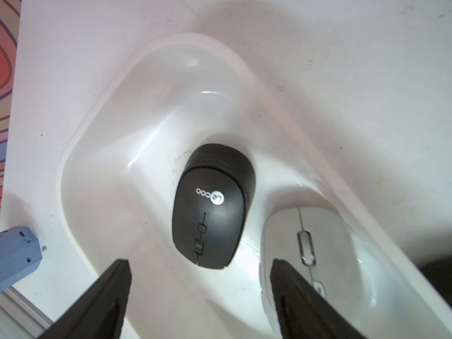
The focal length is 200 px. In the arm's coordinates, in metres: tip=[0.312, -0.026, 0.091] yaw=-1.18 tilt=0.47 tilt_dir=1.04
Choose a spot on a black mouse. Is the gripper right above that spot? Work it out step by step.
Black mouse: pixel (210, 205)
Spot straight below the gripper: (220, 223)
Error right in the image ≈ -0.007 m
Error up in the image ≈ 0.013 m
Image right, in the arm's axes = (cos(yaw), sin(yaw)) = (cos(-1.18), sin(-1.18)) = (0.381, -0.925)
Image up, in the arm's axes = (-sin(yaw), cos(yaw)) = (0.925, 0.381)
Move = error right · image right + error up · image up = -0.007 · (0.381, -0.925) + 0.013 · (0.925, 0.381) = (0.009, 0.011) m
New position = tip + move = (0.312, -0.026) + (0.009, 0.011) = (0.321, -0.015) m
Distance to move = √(0.009² + 0.011²) = 0.014 m
Lined up (within 0.02 m)? 0.014 < 0.02, so yes
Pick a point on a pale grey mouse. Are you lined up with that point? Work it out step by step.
Pale grey mouse: pixel (307, 246)
Spot straight below the gripper: (220, 223)
Error right in the image ≈ 0.058 m
Error up in the image ≈ -0.006 m
Image right, in the arm's axes = (cos(yaw), sin(yaw)) = (cos(-1.18), sin(-1.18)) = (0.381, -0.925)
Image up, in the arm's axes = (-sin(yaw), cos(yaw)) = (0.925, 0.381)
Move = error right · image right + error up · image up = 0.058 · (0.381, -0.925) + (-0.006) · (0.925, 0.381) = (0.017, -0.056) m
New position = tip + move = (0.312, -0.026) + (0.017, -0.056) = (0.329, -0.082) m
Distance to move = √(0.017² + (-0.056)²) = 0.059 m
Lined up (within 0.02 m)? 0.059 ≥ 0.02, so no
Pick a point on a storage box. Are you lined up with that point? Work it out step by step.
Storage box: pixel (98, 113)
Spot straight below the gripper: (220, 223)
Error right in the image ≈ -0.078 m
Error up in the image ≈ 0.075 m
Image right, in the arm's axes = (cos(yaw), sin(yaw)) = (cos(-1.18), sin(-1.18)) = (0.381, -0.925)
Image up, in the arm's axes = (-sin(yaw), cos(yaw)) = (0.925, 0.381)
Move = error right · image right + error up · image up = -0.078 · (0.381, -0.925) + 0.075 · (0.925, 0.381) = (0.040, 0.101) m
New position = tip + move = (0.312, -0.026) + (0.040, 0.101) = (0.352, 0.075) m
Distance to move = √(0.040² + 0.101²) = 0.109 m
Lined up (within 0.02 m)? 0.109 ≥ 0.02, so no
